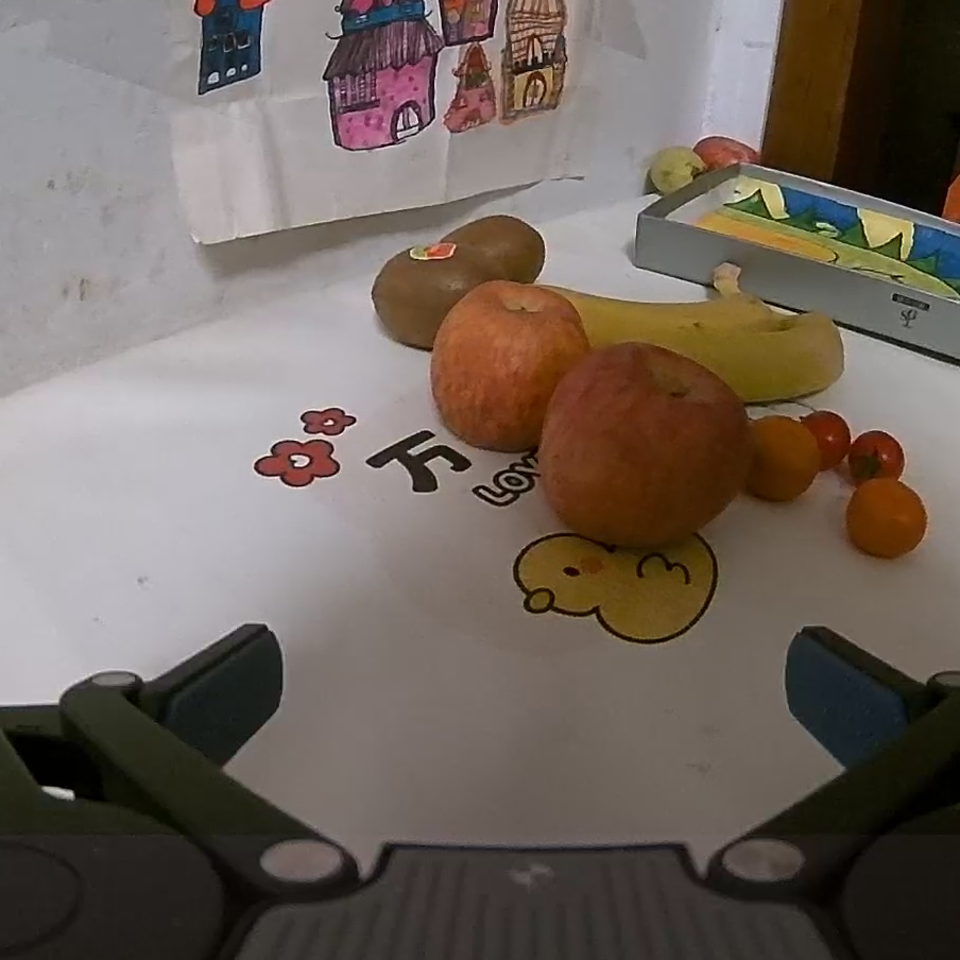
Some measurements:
Could you tell me how far apart the apple located at (646,435) and the small orange located at (782,449) really are?
a) 6.6 in b) 14.1 in c) 3.1 in d) 1.4 in
c
Am I right that the apple located at (646,435) is wider than 1 in?
a) Yes b) No
a
the apple located at (646,435) or the small orange located at (782,449) nearer to camera
a) the apple b) the small orange
a
